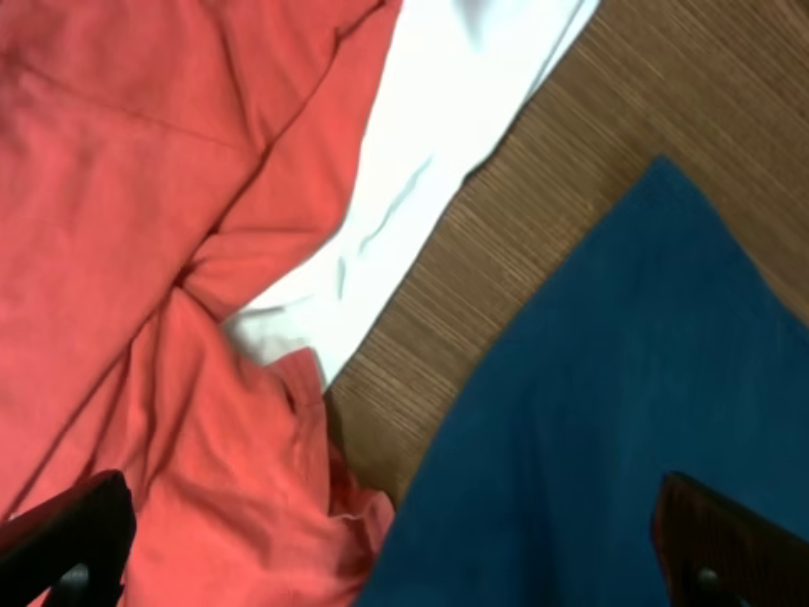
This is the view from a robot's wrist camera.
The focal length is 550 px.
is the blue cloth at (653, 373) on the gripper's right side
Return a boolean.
True
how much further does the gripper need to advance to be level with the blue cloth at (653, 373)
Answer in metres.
0.155
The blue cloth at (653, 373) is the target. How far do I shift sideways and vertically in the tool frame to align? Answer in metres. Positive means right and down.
(0.127, 0.076)
